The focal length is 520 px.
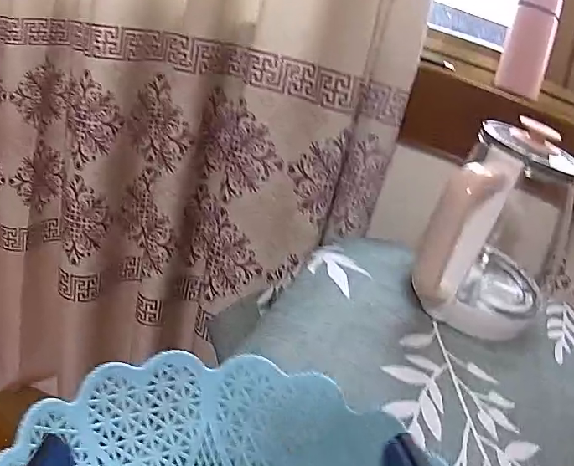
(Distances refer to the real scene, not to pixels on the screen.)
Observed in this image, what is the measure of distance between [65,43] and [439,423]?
2.688ft

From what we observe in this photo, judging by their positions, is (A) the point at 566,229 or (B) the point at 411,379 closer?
(B) the point at 411,379

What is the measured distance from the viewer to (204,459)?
0.253 meters

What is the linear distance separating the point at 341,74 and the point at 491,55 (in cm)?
31.6

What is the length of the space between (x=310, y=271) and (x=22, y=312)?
28.98 inches

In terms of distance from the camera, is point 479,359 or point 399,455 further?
point 479,359

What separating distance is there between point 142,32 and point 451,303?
0.549 meters

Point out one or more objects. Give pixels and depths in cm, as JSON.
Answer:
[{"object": "light blue lattice basket", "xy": [280, 415], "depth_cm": 27.1}]

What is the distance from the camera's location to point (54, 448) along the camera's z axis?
0.093m

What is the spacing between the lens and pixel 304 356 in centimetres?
36.7

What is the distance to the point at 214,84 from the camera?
70.4 centimetres

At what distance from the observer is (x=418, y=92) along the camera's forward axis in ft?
2.207

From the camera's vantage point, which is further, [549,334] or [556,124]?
[556,124]

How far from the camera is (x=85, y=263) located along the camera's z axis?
79.2 cm

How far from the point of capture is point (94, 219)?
0.770 metres

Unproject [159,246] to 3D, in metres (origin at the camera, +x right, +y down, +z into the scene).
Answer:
(-0.192, 0.018, 0.766)

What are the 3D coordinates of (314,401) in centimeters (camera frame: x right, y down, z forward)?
(1.6, 9.2, 27.3)

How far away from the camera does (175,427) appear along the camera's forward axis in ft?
0.829
